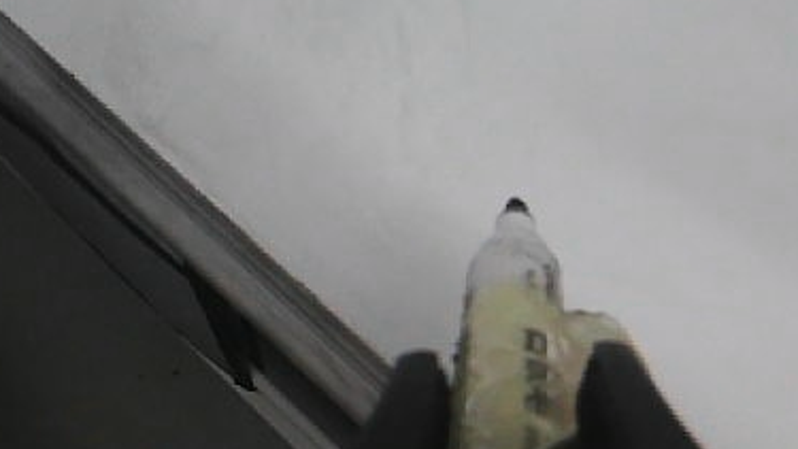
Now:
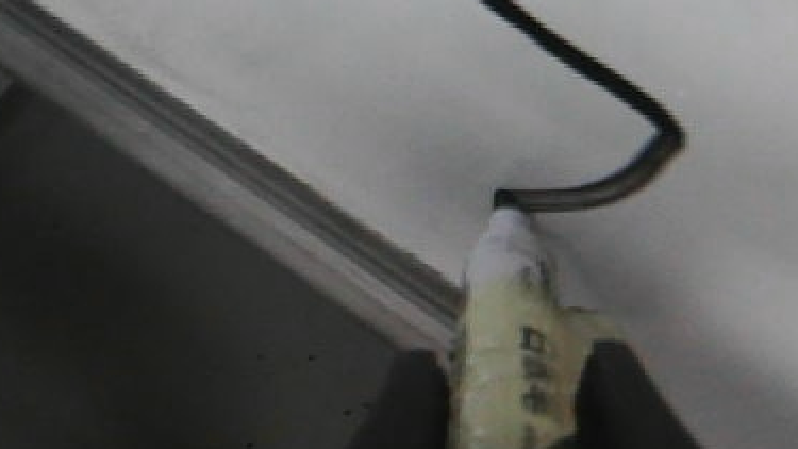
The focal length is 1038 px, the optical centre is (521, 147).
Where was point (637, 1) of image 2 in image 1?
[472, 146]
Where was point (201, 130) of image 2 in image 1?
[177, 185]
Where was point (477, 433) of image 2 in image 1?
moved
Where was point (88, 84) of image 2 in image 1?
[105, 142]
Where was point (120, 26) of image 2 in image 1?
[140, 108]
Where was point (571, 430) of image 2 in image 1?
on the gripper
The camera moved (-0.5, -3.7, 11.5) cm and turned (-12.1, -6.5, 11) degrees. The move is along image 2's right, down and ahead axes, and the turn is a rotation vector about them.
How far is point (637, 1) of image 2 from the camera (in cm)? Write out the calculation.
Same point in image 1: (472, 146)
Lens distortion: small
Without the rotation = (472, 146) rotated by (12.1, 6.5, -11) degrees = (569, -77)
Shift in y = -77 - 1 = -78 px
Pixels from centre = -77 - 147 = -224 px
Depth = (focal length * move down - pixels from centre * move ahead) / shift = (1038 * (-3.7) - (-224) * 11.5) / (-78) = (-3840.6 - (-2576)) / (-78) = -1264.6 / (-78) = 16.2 cm
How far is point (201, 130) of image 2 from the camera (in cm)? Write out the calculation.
Same point in image 1: (177, 185)
Lens distortion: small
Without the rotation = (177, 185) rotated by (12.1, 6.5, -11) degrees = (293, 20)
Shift in y = 20 - 130 = -110 px
Pixels from centre = 20 - 147 = -127 px
Depth = (focal length * move down - pixels from centre * move ahead) / shift = (1038 * (-3.7) - (-127) * 11.5) / (-110) = (-3840.6 - (-1460.5)) / (-110) = -2380.1 / (-110) = 21.6 cm
